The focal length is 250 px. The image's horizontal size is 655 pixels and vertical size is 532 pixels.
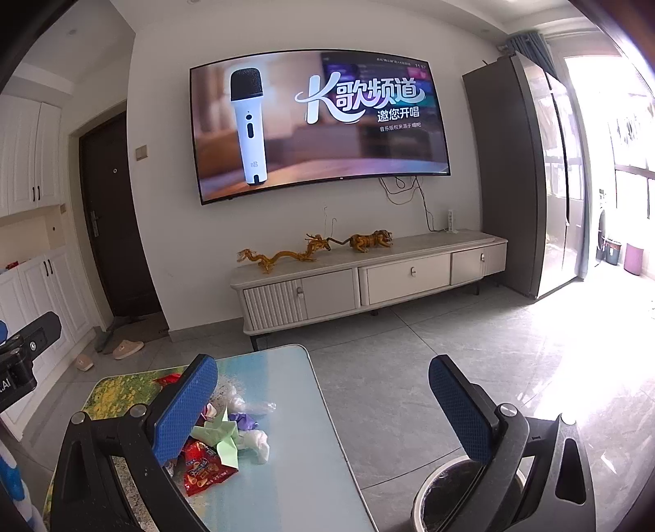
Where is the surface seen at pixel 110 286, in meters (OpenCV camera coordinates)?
(-2.082, 0.011, 1.807)

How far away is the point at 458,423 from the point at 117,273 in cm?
264.0

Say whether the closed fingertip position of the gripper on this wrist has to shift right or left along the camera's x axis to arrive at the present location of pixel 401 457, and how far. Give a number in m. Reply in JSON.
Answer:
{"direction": "right", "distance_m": 0.249}

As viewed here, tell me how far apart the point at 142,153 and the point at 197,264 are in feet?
2.678

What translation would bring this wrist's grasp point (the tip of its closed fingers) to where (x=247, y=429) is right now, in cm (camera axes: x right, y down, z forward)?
(-11.0, 17.2, 18.0)

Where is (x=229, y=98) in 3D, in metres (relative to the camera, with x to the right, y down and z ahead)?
(-0.515, -1.016, 1.024)

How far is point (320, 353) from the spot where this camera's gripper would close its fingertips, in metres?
1.163

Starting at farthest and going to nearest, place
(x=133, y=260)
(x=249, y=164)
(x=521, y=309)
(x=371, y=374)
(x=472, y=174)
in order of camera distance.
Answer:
(x=133, y=260), (x=472, y=174), (x=521, y=309), (x=249, y=164), (x=371, y=374)

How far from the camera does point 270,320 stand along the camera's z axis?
1.265 m

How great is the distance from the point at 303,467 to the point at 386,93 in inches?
67.89

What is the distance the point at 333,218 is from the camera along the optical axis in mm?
1441

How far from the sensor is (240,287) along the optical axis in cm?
117.3

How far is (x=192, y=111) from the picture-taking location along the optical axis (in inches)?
39.38

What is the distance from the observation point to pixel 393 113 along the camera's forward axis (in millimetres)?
1224

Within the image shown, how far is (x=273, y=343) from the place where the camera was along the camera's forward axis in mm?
1394

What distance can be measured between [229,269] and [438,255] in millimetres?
1229

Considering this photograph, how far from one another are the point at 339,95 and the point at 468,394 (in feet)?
5.073

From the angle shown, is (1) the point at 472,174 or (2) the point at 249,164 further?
(1) the point at 472,174

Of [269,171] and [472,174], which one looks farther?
[472,174]

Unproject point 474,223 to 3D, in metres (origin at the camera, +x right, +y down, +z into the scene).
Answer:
(1.197, -0.492, 1.703)

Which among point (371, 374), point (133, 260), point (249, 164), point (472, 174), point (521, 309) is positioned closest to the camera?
point (371, 374)

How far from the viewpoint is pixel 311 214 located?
1.401 m

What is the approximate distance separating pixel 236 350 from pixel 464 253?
1.492 meters

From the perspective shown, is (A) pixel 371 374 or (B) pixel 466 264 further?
(B) pixel 466 264

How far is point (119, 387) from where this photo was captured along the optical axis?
41.8cm

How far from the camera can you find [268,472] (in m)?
0.261

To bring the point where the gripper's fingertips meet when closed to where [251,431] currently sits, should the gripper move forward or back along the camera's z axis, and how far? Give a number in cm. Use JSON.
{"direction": "forward", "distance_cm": 17.0}
